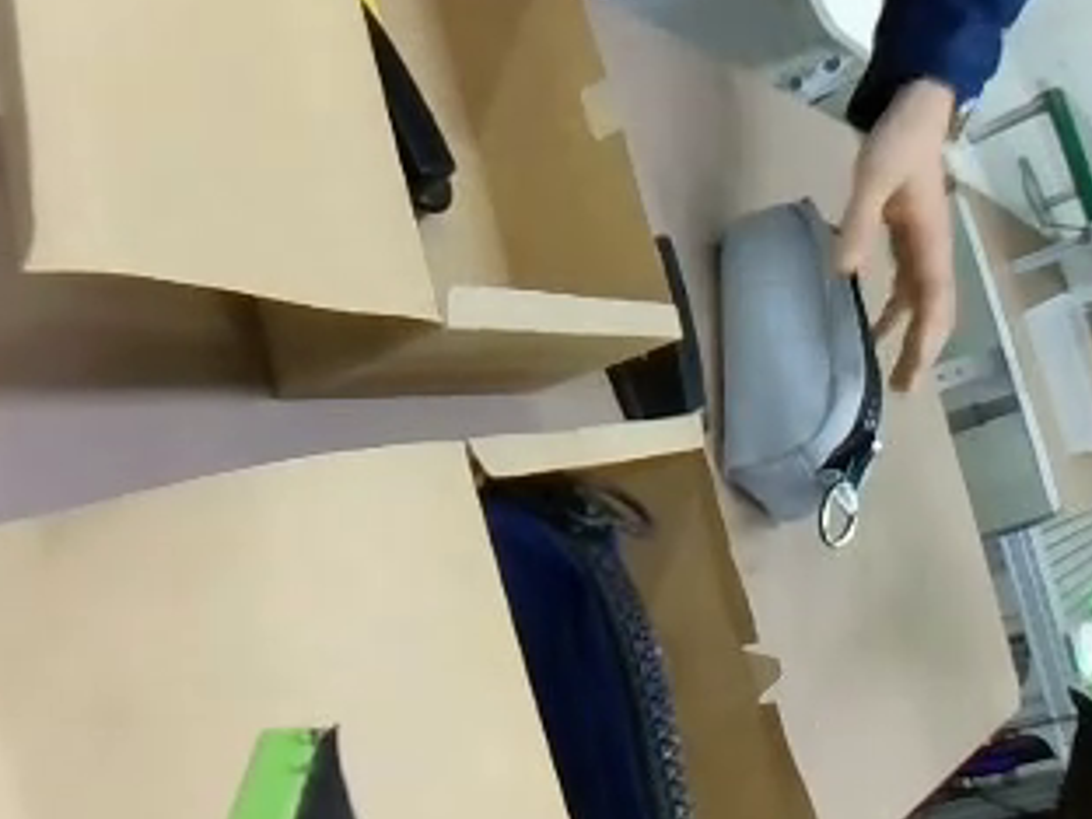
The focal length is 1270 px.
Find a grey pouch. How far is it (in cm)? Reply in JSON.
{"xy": [799, 442], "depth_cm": 75.3}
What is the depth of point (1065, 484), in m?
2.399
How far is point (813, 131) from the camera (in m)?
1.121
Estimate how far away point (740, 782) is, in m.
0.582
